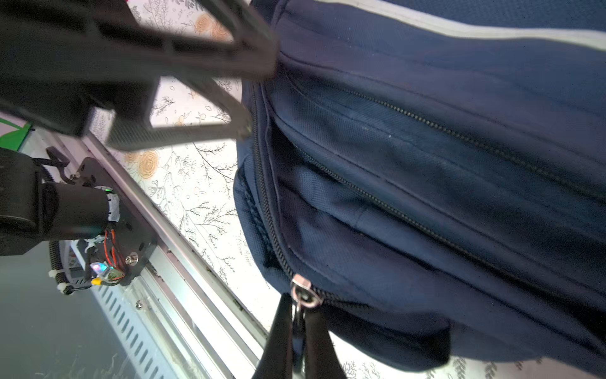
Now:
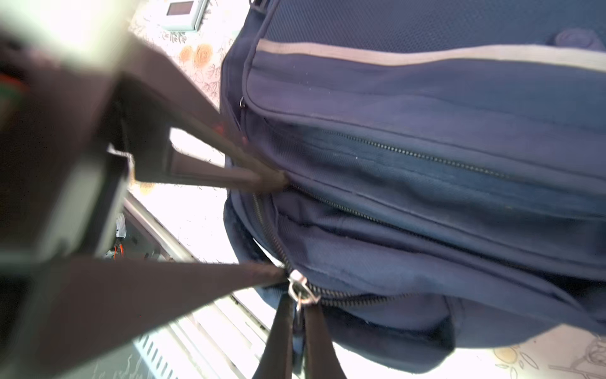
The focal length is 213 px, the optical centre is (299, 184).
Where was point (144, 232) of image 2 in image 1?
[141, 219]
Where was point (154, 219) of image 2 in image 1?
[151, 208]
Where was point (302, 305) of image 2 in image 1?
moved
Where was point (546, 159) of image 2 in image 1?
out of view
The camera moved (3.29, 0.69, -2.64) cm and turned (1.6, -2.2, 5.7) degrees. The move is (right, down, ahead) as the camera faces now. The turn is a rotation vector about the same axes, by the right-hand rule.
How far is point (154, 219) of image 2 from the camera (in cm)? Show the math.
In image 1: (151, 208)
Lens distortion: small
Corrected for the turn = (151, 208) rotated by (-1.6, 2.2, -5.7) degrees = (165, 227)
Shift in x = 165 − 154 = 11 px
Pixels from centre = 165 − 299 = -134 px
Depth = (focal length × move right − pixels from centre × move ahead) ÷ shift = (213 × 3.29 − (-134) × (-2.64)) ÷ 11 = (700.77 − 353.76) ÷ 11 = 347.01 ÷ 11 = 31.5 cm
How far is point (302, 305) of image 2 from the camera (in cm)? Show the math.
In image 1: it moved, so can't triangulate
Depth ≈ 8.4 cm
